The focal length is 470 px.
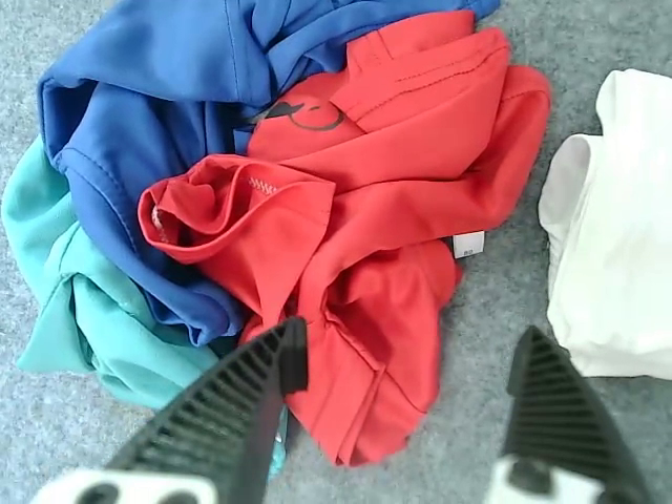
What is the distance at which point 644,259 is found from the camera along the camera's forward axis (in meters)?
0.22

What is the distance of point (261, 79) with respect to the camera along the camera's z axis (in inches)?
9.11

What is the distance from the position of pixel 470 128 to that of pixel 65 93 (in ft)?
0.59

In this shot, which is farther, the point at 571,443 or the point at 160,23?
the point at 160,23

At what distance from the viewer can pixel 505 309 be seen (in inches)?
9.79

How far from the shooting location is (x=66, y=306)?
0.616ft

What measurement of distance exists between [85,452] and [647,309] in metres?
0.31

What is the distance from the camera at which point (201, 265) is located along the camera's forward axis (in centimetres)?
20.8

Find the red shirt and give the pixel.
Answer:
(398,190)

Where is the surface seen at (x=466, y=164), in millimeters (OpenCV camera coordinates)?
(60, -40, 215)

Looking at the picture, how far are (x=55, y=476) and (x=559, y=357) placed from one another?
0.29 meters

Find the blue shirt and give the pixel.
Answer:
[135,96]

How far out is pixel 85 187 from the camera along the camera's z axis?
188mm

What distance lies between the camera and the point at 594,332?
229 millimetres

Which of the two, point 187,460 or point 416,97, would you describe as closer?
point 187,460

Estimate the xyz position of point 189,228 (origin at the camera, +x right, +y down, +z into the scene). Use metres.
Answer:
(-0.063, -0.011, 0.205)

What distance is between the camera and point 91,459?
27.3 cm

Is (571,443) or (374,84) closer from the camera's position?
(571,443)

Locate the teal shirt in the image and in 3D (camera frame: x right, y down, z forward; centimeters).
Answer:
[72,293], at (-10.3, 1.6, 18.8)
